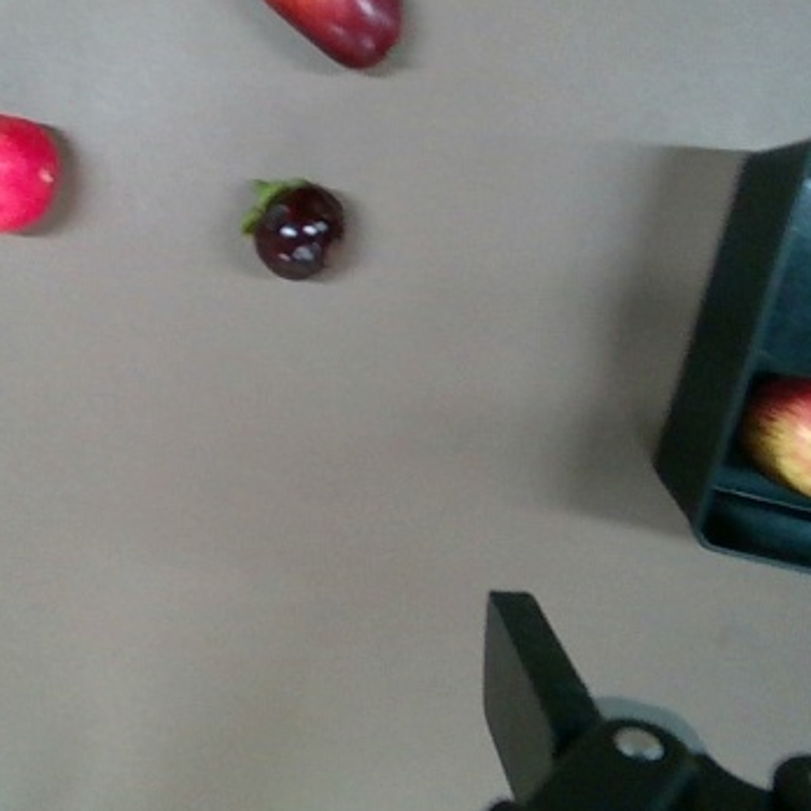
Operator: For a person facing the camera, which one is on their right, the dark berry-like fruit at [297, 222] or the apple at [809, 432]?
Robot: the dark berry-like fruit
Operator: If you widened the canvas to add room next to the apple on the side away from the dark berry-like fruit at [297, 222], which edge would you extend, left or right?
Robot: right
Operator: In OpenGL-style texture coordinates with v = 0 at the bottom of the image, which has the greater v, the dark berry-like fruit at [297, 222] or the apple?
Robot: the dark berry-like fruit
